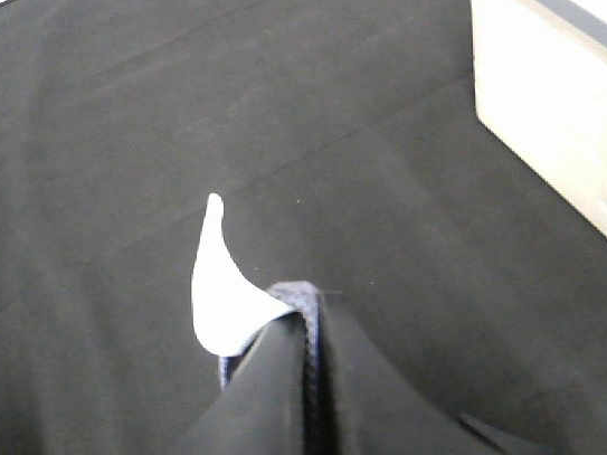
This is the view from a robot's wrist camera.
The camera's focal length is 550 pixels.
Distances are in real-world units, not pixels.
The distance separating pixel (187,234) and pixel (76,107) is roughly 287 millimetres.
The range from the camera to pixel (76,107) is 726 millimetres.
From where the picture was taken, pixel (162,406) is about 483 millimetres away.
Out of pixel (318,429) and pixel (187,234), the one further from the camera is pixel (187,234).
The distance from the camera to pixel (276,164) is 600 millimetres.
